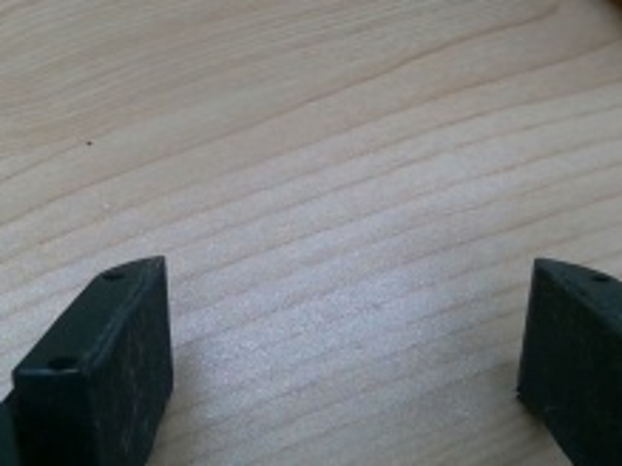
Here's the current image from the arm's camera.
**By what amount is point (109, 242) deeper than point (609, 421)?**
roughly 1.9in

**Give me the range from the camera to point (413, 362).**
roughly 4.2in

**Which is closest to the camera between point (58, 200) and point (328, 390)?**
point (328, 390)

**Distance of point (191, 225) from the lens?**
roughly 4.8in

**Quick sanity check: point (521, 259) more than 2in out from the camera?**
yes

